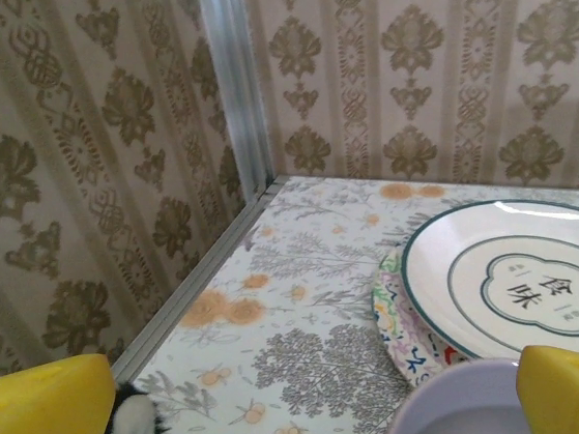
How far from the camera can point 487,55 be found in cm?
43.2

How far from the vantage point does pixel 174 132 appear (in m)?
0.450

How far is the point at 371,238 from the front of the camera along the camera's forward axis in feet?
1.358

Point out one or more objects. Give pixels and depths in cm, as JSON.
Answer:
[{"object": "lavender bowl", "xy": [466, 429], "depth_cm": 17.1}, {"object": "floral plate", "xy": [399, 320], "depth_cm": 29.3}]

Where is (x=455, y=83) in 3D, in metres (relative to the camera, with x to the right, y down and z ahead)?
(0.191, -0.154, 0.459)

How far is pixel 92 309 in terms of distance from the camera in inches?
14.33

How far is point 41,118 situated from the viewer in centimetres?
30.9

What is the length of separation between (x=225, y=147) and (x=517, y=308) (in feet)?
1.301

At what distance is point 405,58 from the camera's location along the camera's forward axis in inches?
18.28

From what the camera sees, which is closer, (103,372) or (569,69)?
(103,372)

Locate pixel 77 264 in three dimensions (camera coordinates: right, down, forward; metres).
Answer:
(-0.180, 0.041, 0.346)

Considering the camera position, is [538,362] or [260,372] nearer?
[538,362]

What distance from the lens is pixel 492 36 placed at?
1.382ft

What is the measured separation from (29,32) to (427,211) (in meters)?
0.390

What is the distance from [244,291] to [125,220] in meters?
0.135

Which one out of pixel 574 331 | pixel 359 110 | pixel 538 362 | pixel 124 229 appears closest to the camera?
pixel 538 362

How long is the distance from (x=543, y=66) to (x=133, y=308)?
1.626ft

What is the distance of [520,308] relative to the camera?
28.2 cm
